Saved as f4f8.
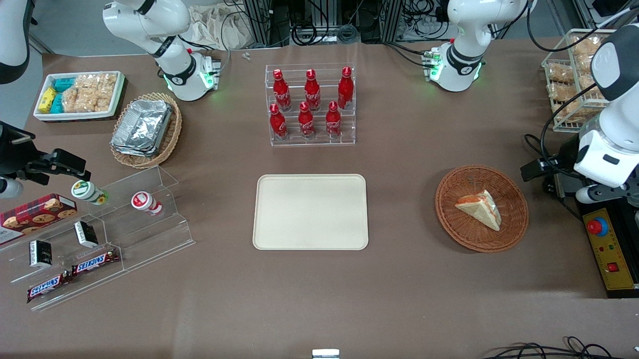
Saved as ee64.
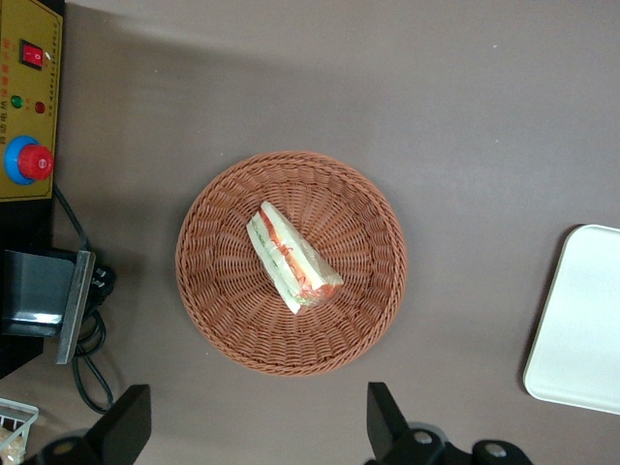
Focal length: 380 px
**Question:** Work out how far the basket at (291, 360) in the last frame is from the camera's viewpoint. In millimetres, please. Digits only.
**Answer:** 510

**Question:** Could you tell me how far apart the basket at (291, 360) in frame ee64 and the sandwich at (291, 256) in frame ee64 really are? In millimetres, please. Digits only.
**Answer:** 165

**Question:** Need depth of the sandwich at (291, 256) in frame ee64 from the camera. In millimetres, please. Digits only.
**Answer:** 432

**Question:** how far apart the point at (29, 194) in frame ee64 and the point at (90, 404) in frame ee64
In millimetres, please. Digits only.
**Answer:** 323

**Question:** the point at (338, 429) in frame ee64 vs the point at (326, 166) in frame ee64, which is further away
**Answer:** point at (338, 429) in frame ee64

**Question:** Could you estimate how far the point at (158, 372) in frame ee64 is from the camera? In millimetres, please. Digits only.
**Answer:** 562

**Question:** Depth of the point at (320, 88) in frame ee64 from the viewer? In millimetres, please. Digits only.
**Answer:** 498

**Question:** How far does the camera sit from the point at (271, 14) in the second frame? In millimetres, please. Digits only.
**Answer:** 486

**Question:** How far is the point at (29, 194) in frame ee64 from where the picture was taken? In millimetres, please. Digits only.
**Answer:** 469

